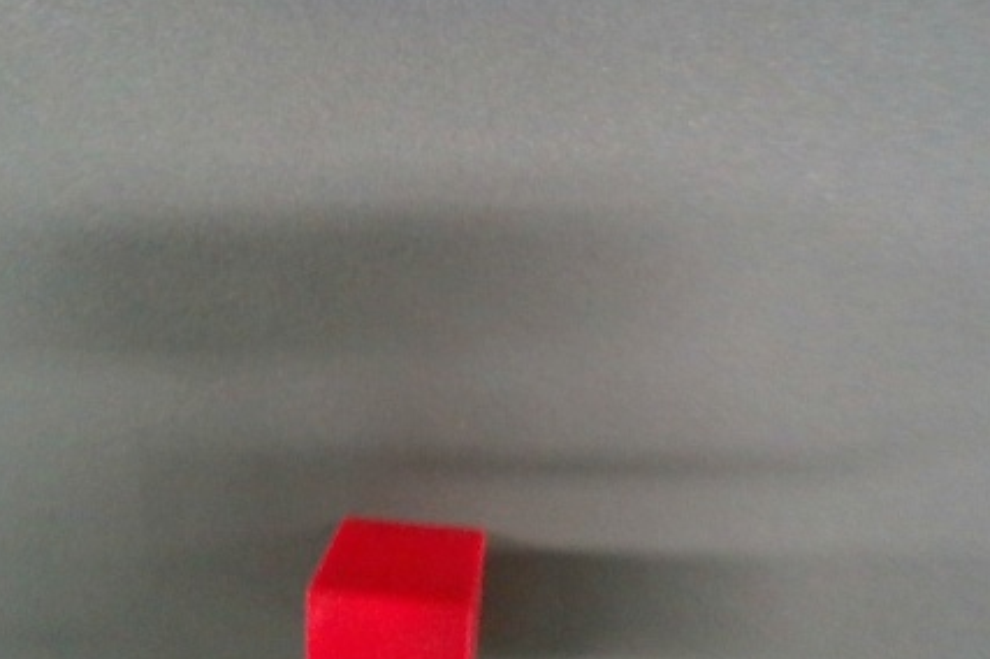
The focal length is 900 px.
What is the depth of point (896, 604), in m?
0.22
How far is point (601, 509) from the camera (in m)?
0.22
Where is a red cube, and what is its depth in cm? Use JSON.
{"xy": [395, 592], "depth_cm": 18.8}
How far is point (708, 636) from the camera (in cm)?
22.7
